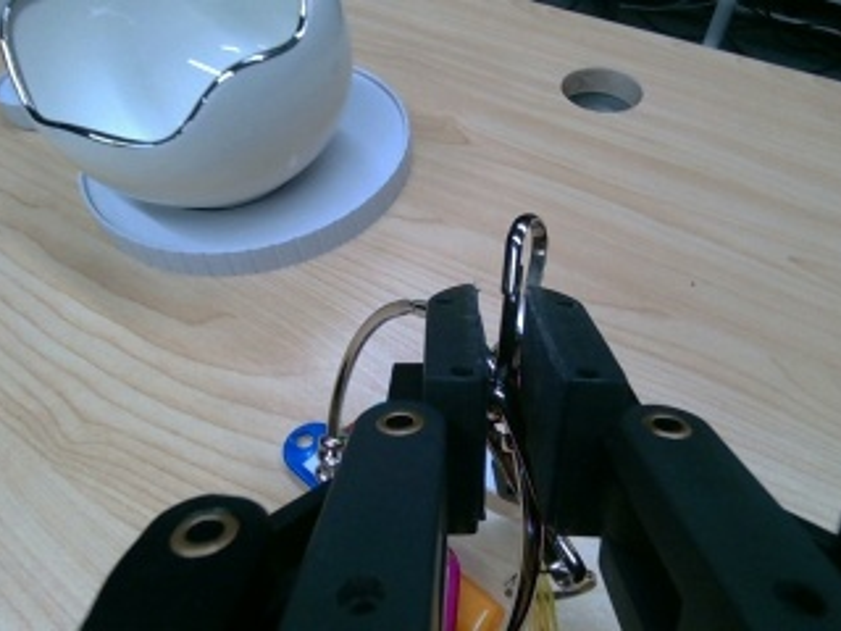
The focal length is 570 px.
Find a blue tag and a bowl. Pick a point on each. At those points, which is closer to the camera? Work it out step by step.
Blue tag: at (300, 443), depth ≈ 20.2 cm
Bowl: at (182, 93), depth ≈ 28.3 cm
Comparison: 20.2 < 28.3
Answer: blue tag
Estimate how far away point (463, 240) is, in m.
0.274
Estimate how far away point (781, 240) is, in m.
0.273
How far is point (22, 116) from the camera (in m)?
0.322
